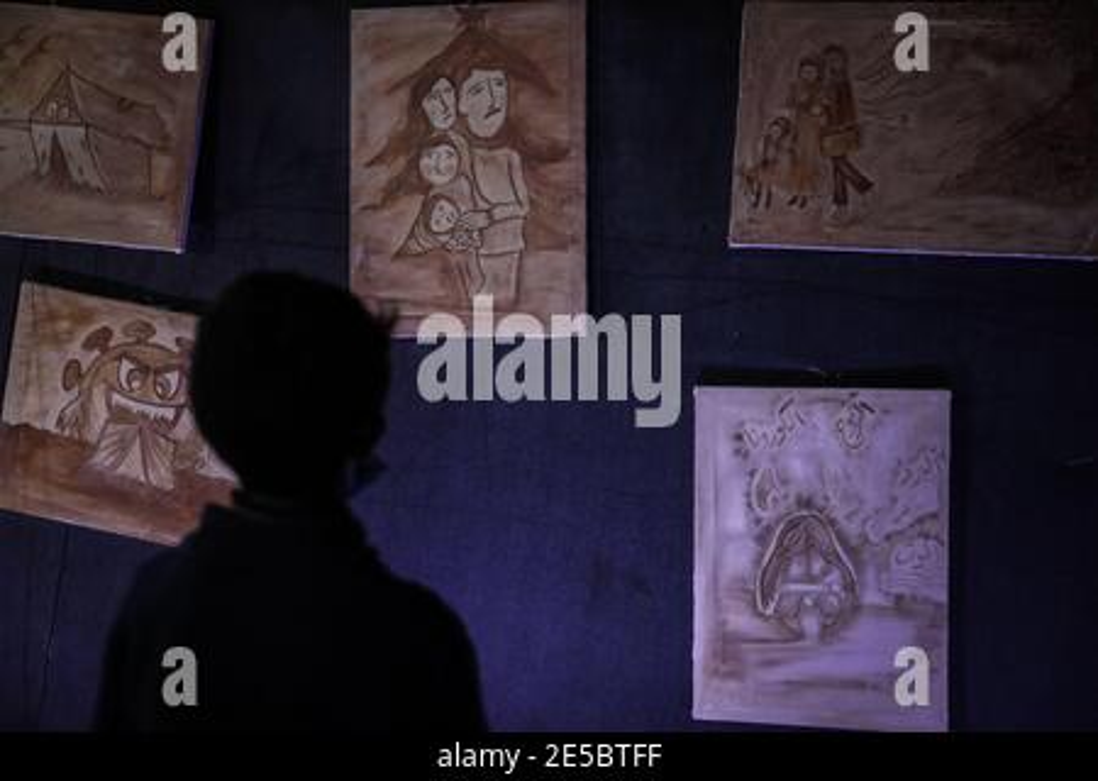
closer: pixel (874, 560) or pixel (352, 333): Pixel (352, 333)
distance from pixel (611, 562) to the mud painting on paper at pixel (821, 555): 0.32 meters
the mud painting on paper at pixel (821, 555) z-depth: 2.52 meters
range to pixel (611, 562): 2.58 meters
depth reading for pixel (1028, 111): 2.44 meters
